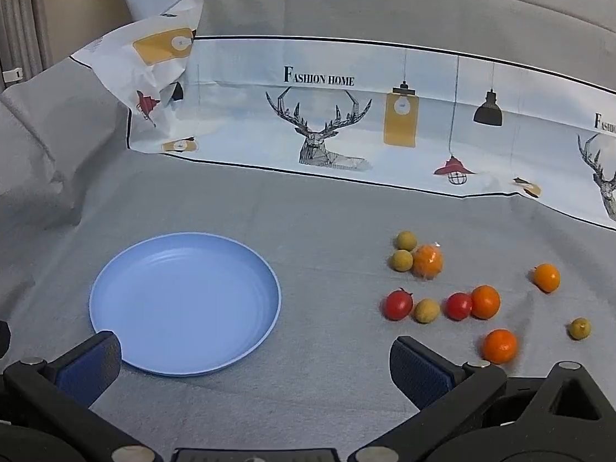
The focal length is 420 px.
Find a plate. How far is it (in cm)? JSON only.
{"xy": [186, 303], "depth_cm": 42.8}
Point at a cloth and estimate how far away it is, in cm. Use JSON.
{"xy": [316, 212], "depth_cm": 56.8}
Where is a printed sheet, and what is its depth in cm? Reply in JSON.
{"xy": [426, 118], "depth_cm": 68.0}
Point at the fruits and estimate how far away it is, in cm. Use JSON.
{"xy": [456, 300], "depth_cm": 41.7}
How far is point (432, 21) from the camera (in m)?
0.597
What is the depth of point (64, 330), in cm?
39.4
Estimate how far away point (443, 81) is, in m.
0.640
